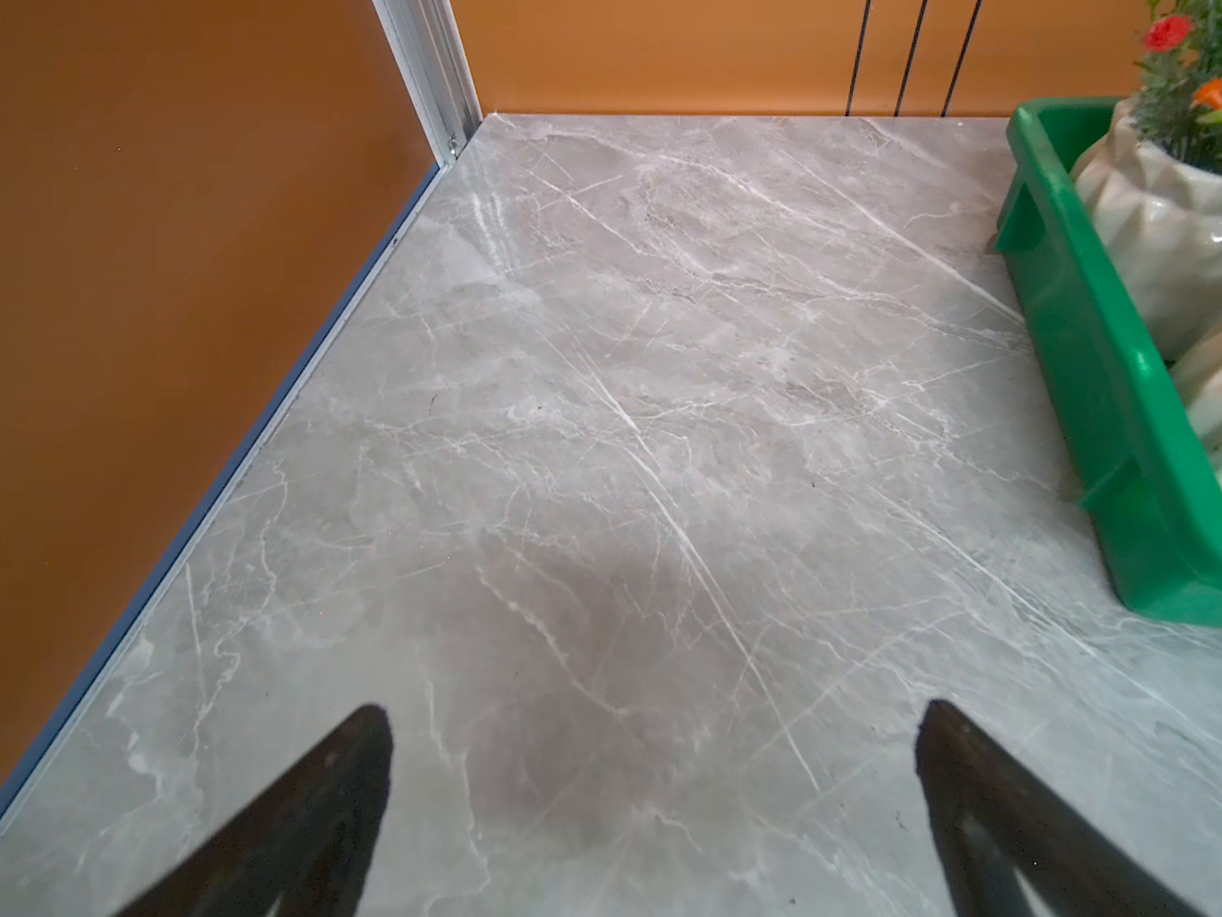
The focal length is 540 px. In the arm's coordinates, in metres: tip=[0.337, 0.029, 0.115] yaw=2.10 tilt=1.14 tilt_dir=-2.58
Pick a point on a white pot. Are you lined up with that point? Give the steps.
White pot: pixel (1186, 236)
Where the gripper would land if lowered straight down: (677, 801)
Gap right in the image: about 0.201 m
Gap up in the image: about 0.163 m
Image right, in the arm's axes = (cos(yaw), sin(yaw)) = (cos(2.10), sin(2.10)) = (-0.505, 0.863)
Image up, in the arm's axes = (-sin(yaw), cos(yaw)) = (-0.863, -0.505)
Move = gap right * image right + gap up * image up = 0.201 * (-0.505, 0.863) + 0.163 * (-0.863, -0.505) = (-0.242, 0.091) m
Goal = tip + move = (0.337, 0.029) + (-0.242, 0.091) = (0.095, 0.120) m
Length of the move = sqrt((-0.242)^2 + 0.091^2) = 0.259 m
Lined up (within 0.02 m)? 0.259 >= 0.02, so no
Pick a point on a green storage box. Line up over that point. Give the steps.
Green storage box: pixel (1197, 572)
Where the gripper would land if lowered straight down: (677, 801)
Gap right in the image: about 0.146 m
Gap up in the image: about 0.044 m
Image right, in the arm's axes = (cos(yaw), sin(yaw)) = (cos(2.10), sin(2.10)) = (-0.505, 0.863)
Image up, in the arm's axes = (-sin(yaw), cos(yaw)) = (-0.863, -0.505)
Move = gap right * image right + gap up * image up = 0.146 * (-0.505, 0.863) + 0.044 * (-0.863, -0.505) = (-0.112, 0.104) m
Goal = tip + move = (0.337, 0.029) + (-0.112, 0.104) = (0.225, 0.133) m
Length of the move = sqrt((-0.112)^2 + 0.104^2) = 0.153 m
Lined up to begin with (within 0.02 m)? 0.153 >= 0.02, so no
